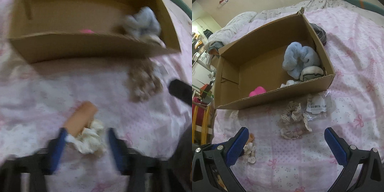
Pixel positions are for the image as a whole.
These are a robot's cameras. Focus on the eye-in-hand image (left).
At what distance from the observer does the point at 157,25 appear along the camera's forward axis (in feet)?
0.59

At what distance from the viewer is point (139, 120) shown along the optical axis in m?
0.18

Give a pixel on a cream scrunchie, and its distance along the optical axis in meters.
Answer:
(90, 140), 0.122 meters

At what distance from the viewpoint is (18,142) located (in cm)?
10.9

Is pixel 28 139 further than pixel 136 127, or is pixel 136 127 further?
pixel 136 127

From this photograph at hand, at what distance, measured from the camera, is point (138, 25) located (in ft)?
0.58

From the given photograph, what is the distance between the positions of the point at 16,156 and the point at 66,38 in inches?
5.98

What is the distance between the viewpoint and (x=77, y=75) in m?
0.16

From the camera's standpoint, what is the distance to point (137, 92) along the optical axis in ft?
0.60

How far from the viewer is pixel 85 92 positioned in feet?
0.52

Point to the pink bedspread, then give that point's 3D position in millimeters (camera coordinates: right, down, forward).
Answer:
(17, 104), at (-106, 11, 120)

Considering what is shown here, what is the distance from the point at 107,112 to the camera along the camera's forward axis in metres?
0.17

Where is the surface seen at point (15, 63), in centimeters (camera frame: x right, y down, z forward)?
(-12.4, -5.4, 13.3)

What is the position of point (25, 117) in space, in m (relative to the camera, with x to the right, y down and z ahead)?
(-0.094, 0.028, 0.123)

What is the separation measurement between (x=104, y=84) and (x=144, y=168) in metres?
0.13

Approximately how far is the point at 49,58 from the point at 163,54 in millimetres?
210

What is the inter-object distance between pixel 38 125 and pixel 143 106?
17.7 cm

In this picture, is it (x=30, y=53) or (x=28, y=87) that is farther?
(x=28, y=87)

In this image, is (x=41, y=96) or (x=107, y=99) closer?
(x=41, y=96)

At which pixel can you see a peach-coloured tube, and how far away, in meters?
(82, 119), 0.137 meters
